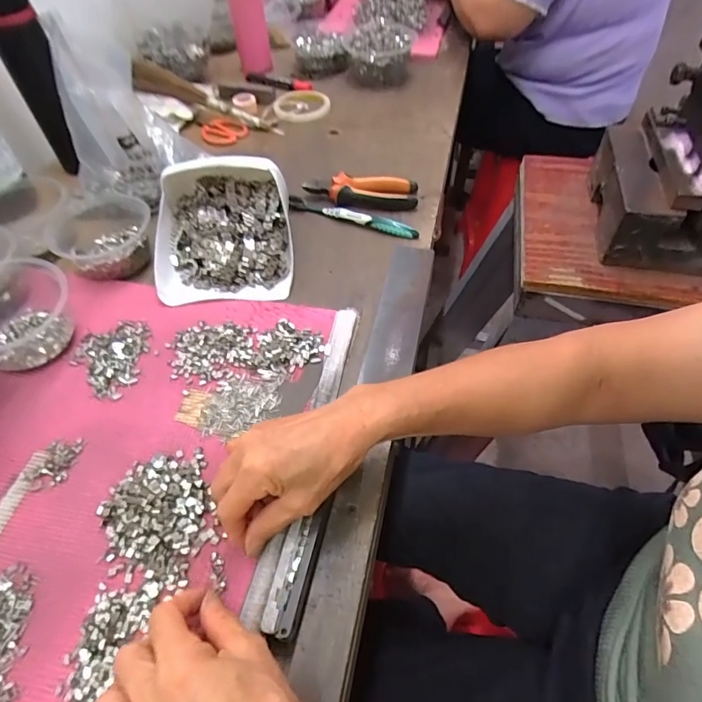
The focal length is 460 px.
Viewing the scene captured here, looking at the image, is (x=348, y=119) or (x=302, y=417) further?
(x=348, y=119)

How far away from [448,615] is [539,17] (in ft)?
3.78

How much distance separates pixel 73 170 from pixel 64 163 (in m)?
0.01

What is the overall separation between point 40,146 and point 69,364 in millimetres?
480

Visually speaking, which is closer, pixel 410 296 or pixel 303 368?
pixel 303 368

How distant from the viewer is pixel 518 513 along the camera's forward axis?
1.548ft

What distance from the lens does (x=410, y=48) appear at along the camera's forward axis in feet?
2.86

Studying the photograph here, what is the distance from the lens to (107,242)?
1.876 ft

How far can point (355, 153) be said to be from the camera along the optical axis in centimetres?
72.9

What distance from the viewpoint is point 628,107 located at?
3.321 feet

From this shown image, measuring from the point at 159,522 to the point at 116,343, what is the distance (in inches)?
7.84

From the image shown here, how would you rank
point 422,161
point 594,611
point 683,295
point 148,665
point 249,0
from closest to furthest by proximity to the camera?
point 148,665
point 594,611
point 683,295
point 422,161
point 249,0

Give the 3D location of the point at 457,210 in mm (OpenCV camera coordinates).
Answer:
(404, -532, 1742)

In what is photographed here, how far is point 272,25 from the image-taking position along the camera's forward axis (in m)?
0.90

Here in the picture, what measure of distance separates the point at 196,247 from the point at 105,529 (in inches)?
12.10

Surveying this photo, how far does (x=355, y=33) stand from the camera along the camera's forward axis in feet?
2.73

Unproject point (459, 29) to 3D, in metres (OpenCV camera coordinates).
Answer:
(0.241, -0.717, 1.024)

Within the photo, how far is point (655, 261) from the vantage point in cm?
56.0

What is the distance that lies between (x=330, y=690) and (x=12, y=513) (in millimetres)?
283

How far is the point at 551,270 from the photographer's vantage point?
58.2 centimetres

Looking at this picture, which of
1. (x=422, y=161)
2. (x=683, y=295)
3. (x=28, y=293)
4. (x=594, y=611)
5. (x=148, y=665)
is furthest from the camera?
(x=422, y=161)

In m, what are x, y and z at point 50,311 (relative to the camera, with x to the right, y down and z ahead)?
(-0.319, -0.042, 0.487)

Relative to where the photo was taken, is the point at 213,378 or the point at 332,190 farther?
the point at 332,190
